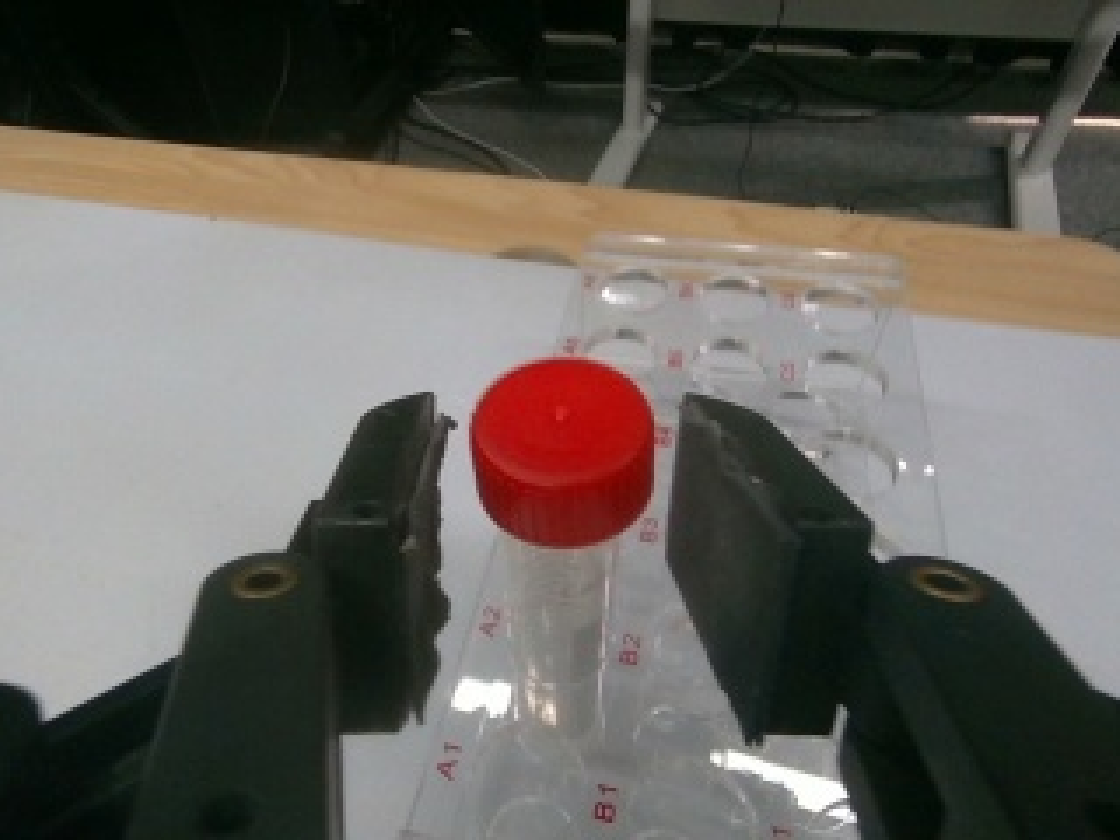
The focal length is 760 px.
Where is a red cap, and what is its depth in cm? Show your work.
Location: (561, 418)
Endpoints: (561, 358), (561, 547)
Size in the image = 547 - 358 = 189 px
Real size ≈ 2.2 cm
Distance = focal length * real size / size in the image = 760 * 2.2 / 189 = 8.8 cm
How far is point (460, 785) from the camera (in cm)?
11.1
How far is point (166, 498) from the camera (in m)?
0.247
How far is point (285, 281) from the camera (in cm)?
32.4
